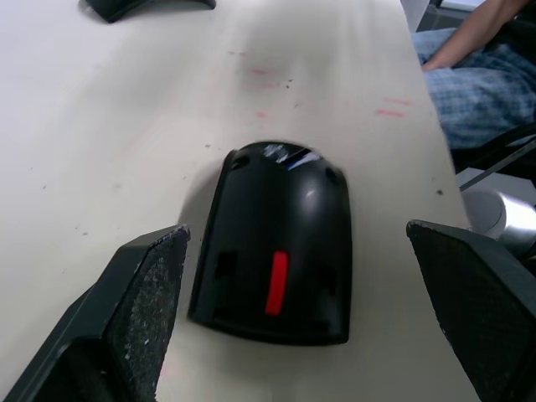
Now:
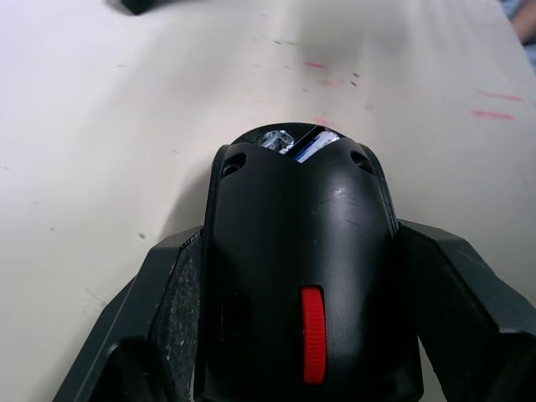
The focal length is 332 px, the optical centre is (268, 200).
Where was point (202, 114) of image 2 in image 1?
[165, 105]
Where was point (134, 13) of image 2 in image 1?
[108, 22]
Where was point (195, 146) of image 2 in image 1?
[160, 128]
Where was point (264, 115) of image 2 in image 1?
[215, 108]
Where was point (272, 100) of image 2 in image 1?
[222, 97]
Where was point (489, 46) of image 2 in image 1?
[396, 63]
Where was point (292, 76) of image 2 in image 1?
[239, 80]
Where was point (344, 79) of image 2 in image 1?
[280, 83]
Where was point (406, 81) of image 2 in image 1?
[328, 87]
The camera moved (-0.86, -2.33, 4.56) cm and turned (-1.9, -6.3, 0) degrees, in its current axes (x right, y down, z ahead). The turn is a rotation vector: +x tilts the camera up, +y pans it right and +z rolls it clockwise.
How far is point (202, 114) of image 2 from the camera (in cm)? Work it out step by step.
Same point in image 1: (165, 105)
Lens distortion: small
Corrected for the turn = (165, 105) rotated by (1.9, 6.3, 0) degrees = (203, 96)
Disparity in y = 96 - 114 = -18 px
Pixels from centre = 96 - 200 = -104 px
Depth = (focal length * move down - pixels from centre * move ahead) / disparity = (332 * (-2.33) - (-104) * 4.56) / (-18) = (-773.56 - (-474.24)) / (-18) = -299.32 / (-18) = 16.6 cm
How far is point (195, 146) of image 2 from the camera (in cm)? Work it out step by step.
Same point in image 1: (160, 128)
Lens distortion: small
Corrected for the turn = (160, 128) rotated by (1.9, 6.3, 0) degrees = (198, 119)
Disparity in y = 119 - 146 = -27 px
Pixels from centre = 119 - 200 = -81 px
Depth = (focal length * move down - pixels from centre * move ahead) / disparity = (332 * (-2.33) - (-81) * 4.56) / (-27) = (-773.56 - (-369.36)) / (-27) = -404.2 / (-27) = 15.0 cm
